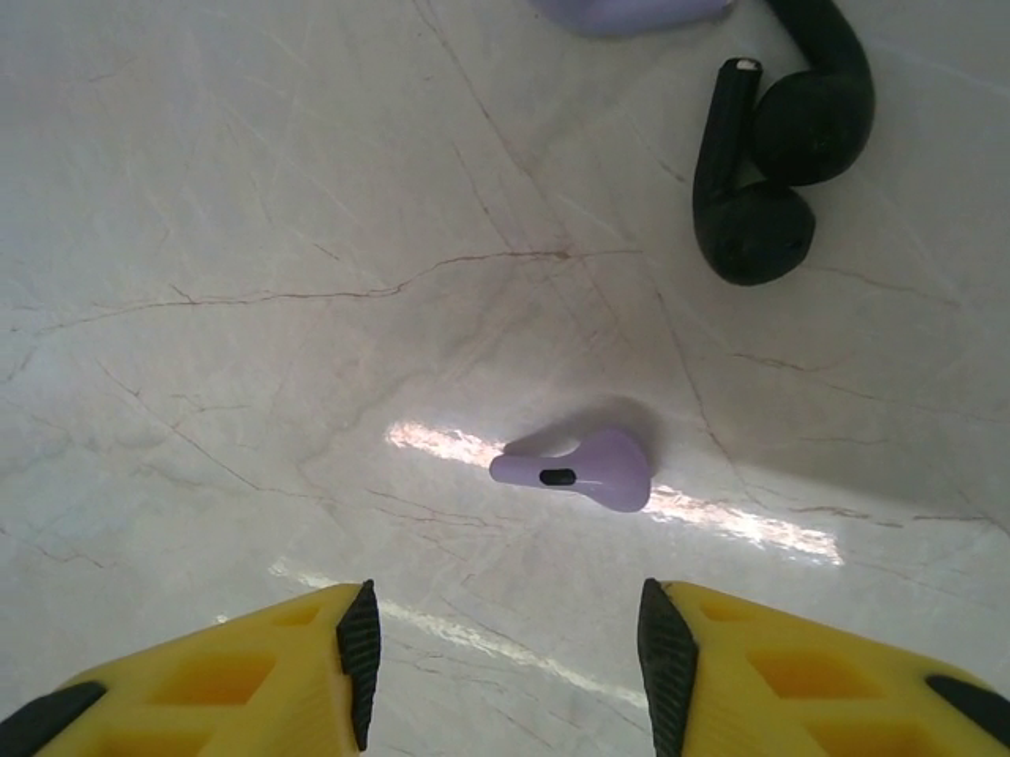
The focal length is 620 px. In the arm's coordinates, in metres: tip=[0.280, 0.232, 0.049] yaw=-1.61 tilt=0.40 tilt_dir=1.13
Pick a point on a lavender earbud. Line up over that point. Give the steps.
Lavender earbud: at (575, 469)
Spot straight below the gripper: (577, 494)
Error right in the picture ≈ 0.003 m
Error up in the picture ≈ 0.012 m
Picture right, in the arm's axes = (cos(yaw), sin(yaw)) = (cos(-1.61), sin(-1.61)) = (-0.039, -0.999)
Picture up, in the arm's axes = (-sin(yaw), cos(yaw)) = (0.999, -0.039)
Move = error right · picture right + error up · picture up = 0.003 · (-0.039, -0.999) + 0.012 · (0.999, -0.039) = (0.012, -0.003) m
Goal = tip + move = (0.280, 0.232) + (0.012, -0.003) = (0.292, 0.229) m
Distance to move = √(0.012² + (-0.003)²) = 0.012 m
Lined up before the move (within 0.02 m)? 0.012 < 0.02, so yes
